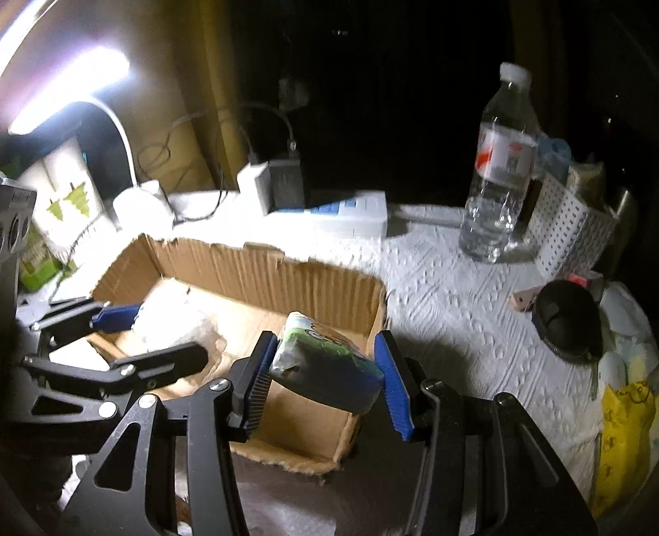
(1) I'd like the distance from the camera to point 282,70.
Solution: 344 millimetres
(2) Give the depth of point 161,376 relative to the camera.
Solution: 94 millimetres
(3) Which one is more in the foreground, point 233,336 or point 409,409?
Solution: point 409,409
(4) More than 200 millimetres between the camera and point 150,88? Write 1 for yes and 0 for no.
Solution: 1
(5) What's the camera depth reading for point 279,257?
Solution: 186 millimetres
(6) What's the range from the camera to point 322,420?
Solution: 162 millimetres
